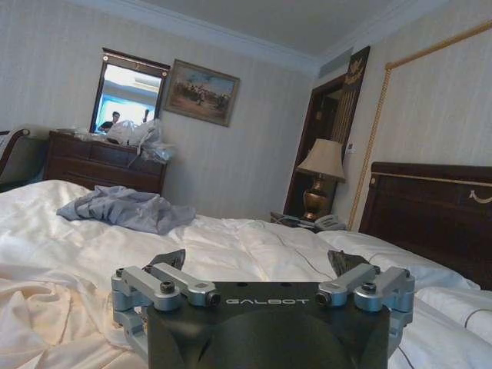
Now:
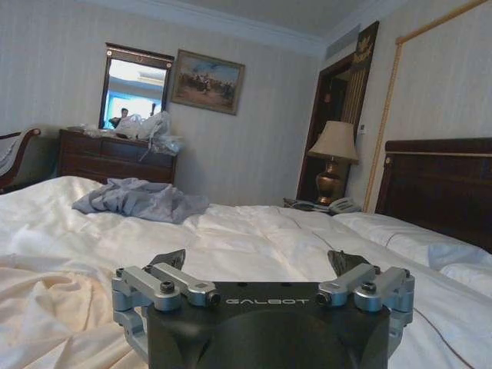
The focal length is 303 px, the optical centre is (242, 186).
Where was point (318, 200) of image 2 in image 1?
[304, 215]
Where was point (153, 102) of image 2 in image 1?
[146, 108]
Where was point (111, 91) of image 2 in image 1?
[104, 95]
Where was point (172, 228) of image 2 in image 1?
[156, 239]
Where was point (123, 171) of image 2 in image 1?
[111, 176]
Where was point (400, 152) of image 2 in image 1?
[385, 174]
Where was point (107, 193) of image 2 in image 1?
[93, 200]
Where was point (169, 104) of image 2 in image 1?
[162, 112]
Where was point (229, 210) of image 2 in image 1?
[215, 222]
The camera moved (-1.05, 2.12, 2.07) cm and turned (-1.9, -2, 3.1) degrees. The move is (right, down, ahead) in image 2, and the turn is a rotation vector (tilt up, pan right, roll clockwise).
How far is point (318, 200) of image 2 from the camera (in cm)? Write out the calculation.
In image 1: (304, 215)
Lens distortion: small
Without the rotation = (304, 215) rotated by (1.9, 2, -3.1) degrees = (316, 201)
Disparity in x = 316 − 318 = -2 px, too small to triangulate
Estimated depth ≈ 268.6 cm
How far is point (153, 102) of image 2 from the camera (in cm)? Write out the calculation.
In image 1: (146, 108)
Lens distortion: small
Without the rotation = (146, 108) rotated by (1.9, 2, -3.1) degrees = (152, 103)
Disparity in x = 152 − 153 = -1 px, too small to triangulate
Estimated depth ≈ 349.9 cm
